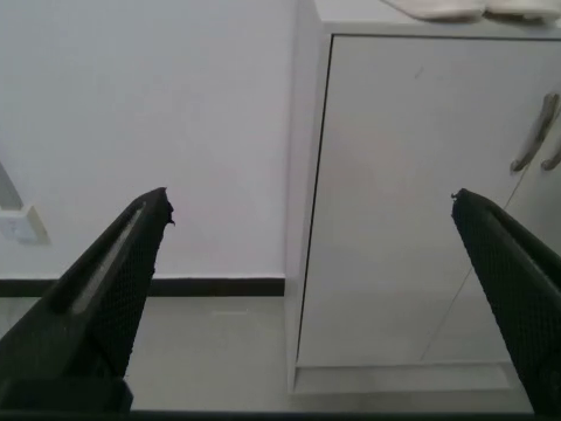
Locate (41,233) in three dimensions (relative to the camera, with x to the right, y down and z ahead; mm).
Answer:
(-574, 55, 900)

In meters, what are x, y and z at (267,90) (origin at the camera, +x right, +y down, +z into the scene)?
(-0.027, -0.228, 0.723)

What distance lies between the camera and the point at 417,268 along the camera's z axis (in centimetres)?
61.6

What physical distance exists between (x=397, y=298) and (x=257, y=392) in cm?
46.0

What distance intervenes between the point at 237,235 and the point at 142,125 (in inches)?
13.62

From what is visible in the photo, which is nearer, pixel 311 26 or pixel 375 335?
pixel 311 26

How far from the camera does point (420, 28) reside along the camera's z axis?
0.37 meters

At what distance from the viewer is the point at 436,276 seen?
63.3cm

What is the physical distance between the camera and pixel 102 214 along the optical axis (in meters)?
0.88

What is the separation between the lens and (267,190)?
86.0 centimetres

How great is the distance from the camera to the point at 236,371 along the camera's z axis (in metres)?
0.95

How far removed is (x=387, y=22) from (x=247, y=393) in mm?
852

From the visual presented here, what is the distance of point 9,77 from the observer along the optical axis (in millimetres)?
681

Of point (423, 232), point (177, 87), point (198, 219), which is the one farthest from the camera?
point (198, 219)

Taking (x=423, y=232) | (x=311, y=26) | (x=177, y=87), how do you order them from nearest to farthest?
1. (x=311, y=26)
2. (x=423, y=232)
3. (x=177, y=87)

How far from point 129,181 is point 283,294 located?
0.52 m

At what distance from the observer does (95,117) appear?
0.74 meters

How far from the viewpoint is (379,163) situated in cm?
46.9

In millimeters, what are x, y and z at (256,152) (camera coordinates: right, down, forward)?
(-52, -122, 802)

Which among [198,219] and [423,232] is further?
[198,219]

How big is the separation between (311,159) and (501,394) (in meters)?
0.90

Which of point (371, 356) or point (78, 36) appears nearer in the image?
point (78, 36)

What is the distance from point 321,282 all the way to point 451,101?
33.6cm
